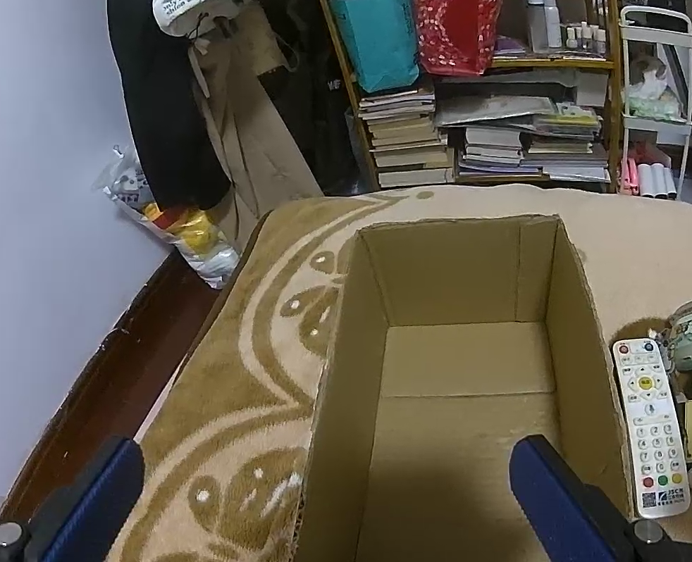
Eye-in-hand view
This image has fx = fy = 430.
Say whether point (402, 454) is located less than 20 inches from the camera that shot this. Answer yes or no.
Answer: yes
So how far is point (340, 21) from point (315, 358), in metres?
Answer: Approximately 0.832 metres.
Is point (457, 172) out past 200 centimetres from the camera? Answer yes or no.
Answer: no
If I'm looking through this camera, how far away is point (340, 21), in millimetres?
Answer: Maybe 879 millimetres.
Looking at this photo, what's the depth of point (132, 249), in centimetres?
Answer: Close to 114.0 centimetres.
